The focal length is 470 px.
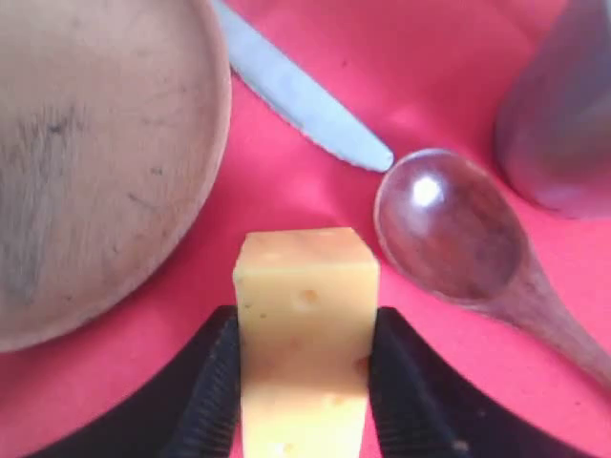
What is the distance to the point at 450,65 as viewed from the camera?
17.1cm

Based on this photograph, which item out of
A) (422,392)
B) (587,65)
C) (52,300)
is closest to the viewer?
(422,392)

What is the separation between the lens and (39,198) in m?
0.152

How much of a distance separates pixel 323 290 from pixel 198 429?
3.8 cm

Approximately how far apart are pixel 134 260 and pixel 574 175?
126 mm

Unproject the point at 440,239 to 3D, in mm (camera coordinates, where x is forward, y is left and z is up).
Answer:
(153, -44, -9)

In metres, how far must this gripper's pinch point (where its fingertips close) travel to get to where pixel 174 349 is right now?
0.051

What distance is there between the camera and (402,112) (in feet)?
0.548

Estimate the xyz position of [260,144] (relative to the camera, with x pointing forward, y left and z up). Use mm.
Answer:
(163, 15, 23)

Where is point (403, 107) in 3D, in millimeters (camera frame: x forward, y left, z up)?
(167, -35, 37)

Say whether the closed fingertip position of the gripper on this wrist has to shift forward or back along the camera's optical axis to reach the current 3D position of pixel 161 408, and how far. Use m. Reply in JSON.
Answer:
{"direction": "back", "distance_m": 0.047}

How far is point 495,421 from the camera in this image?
7.0cm

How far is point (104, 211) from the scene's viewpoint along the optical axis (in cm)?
15.0

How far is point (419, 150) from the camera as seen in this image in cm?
16.4

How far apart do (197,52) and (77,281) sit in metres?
0.082

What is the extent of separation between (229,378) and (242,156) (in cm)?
8.3

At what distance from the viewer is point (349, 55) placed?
0.171 meters

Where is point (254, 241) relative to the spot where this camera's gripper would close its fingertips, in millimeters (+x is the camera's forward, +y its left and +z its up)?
(2, 14, 26)

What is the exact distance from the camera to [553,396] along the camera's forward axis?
0.146 m

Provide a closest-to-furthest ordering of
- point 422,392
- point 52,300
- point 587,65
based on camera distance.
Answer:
point 422,392
point 587,65
point 52,300

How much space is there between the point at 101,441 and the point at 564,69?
0.392ft

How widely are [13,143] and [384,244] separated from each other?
12.6 cm

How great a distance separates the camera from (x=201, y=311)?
0.150 meters

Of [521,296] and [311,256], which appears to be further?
[521,296]

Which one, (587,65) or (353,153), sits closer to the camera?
(587,65)

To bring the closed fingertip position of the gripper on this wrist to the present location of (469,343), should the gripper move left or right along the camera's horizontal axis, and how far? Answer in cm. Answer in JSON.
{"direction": "right", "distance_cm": 5.1}

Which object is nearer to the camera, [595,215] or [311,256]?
[311,256]
